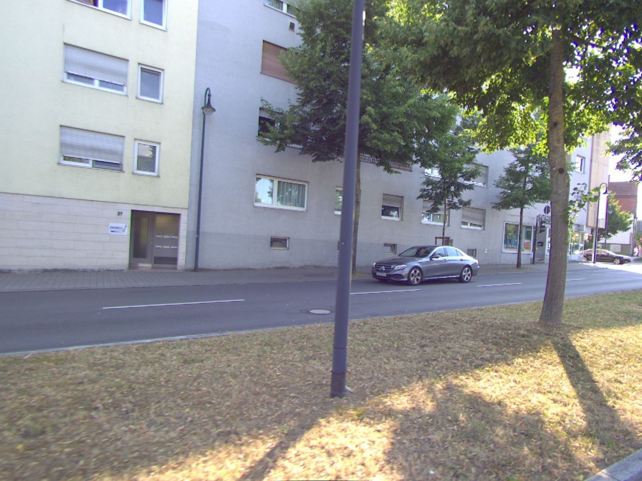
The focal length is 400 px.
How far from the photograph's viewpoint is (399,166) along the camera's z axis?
71.1 ft

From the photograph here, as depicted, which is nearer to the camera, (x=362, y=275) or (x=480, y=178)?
(x=362, y=275)

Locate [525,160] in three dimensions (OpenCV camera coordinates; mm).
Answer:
(12836, -4804, 24763)

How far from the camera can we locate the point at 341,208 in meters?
3.54

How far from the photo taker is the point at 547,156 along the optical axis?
6.43 m

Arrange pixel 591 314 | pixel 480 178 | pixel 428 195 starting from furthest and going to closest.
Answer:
1. pixel 480 178
2. pixel 428 195
3. pixel 591 314

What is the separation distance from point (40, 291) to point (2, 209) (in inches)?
181

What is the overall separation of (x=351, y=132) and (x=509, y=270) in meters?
20.9

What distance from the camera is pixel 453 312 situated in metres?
7.34

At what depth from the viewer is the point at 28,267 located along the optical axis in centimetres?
1296

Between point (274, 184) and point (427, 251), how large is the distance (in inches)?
286

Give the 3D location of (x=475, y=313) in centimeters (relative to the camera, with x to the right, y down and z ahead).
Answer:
(282, 129, 717)

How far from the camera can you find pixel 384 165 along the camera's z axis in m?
18.4

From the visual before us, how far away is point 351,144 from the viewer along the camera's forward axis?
3.55 metres

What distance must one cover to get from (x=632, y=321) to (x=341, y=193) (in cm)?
688

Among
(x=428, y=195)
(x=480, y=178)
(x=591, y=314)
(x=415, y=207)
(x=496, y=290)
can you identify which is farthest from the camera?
(x=480, y=178)

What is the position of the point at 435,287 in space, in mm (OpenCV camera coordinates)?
(3672, 1471, 12669)

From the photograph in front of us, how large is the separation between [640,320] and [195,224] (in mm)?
13886

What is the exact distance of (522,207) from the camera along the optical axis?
28.9 m

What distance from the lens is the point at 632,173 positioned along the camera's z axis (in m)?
14.9

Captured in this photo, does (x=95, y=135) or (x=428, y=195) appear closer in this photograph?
(x=95, y=135)

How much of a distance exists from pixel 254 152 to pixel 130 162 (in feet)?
16.1

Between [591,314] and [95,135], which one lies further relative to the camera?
[95,135]
